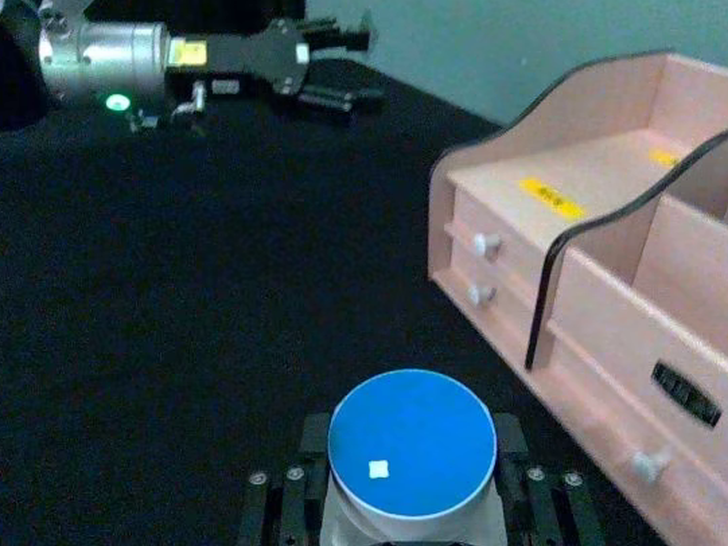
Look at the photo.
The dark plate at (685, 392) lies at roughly 201 mm from the camera.
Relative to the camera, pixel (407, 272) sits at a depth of 389 mm.
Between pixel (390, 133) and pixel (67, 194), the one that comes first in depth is pixel (67, 194).
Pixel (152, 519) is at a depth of 245 mm.
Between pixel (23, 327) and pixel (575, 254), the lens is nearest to pixel (575, 254).
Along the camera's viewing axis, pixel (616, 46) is 461 mm out.
